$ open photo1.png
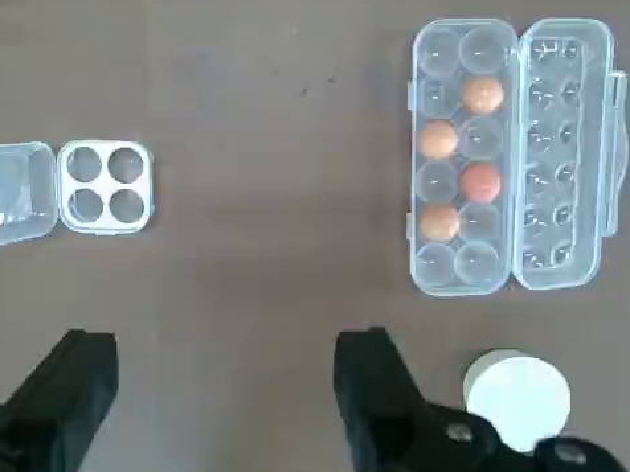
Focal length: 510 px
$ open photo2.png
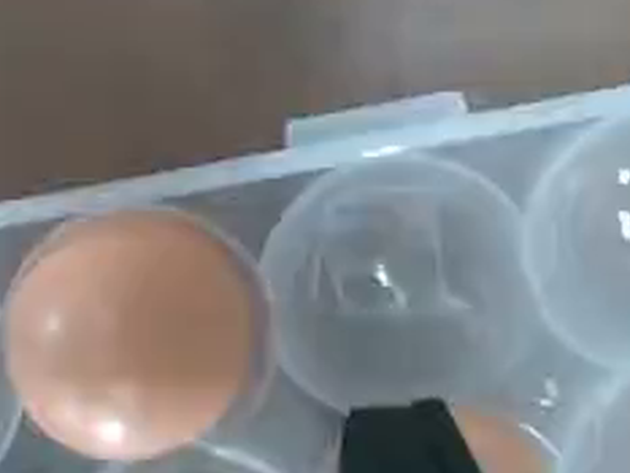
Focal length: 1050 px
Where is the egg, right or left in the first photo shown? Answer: right
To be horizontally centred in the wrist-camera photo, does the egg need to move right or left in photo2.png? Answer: right
